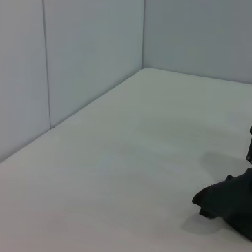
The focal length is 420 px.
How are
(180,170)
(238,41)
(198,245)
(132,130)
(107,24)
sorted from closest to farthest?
(198,245), (180,170), (132,130), (107,24), (238,41)

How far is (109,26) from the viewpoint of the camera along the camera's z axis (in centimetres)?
83.1

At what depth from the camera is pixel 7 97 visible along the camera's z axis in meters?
0.61

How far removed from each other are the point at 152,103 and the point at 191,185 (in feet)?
0.96

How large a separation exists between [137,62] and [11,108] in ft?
1.48

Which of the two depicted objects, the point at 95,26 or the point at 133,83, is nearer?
the point at 95,26

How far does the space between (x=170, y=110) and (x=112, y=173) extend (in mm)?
251

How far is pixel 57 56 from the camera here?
2.269 feet

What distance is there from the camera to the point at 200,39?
3.124 feet

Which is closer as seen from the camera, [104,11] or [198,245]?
[198,245]

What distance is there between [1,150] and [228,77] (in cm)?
56.3

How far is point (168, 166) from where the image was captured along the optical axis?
2.052 ft

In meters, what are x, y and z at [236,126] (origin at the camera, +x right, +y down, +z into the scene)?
(0.200, 0.000, 0.757)

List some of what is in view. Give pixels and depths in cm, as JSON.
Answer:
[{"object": "table", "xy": [113, 181], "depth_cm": 58.7}]

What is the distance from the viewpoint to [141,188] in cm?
57.2

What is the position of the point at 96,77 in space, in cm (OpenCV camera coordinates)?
(-5.8, -9.8, 83.4)

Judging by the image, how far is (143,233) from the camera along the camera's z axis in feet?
1.62

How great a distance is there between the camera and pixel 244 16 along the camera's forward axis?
0.89m
